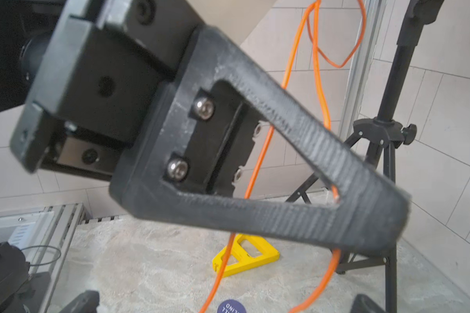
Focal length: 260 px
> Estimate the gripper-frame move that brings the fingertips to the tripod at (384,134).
Right 223 mm; down 49 mm; forward 273 mm
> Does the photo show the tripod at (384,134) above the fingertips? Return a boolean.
True
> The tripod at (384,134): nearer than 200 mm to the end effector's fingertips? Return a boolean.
False
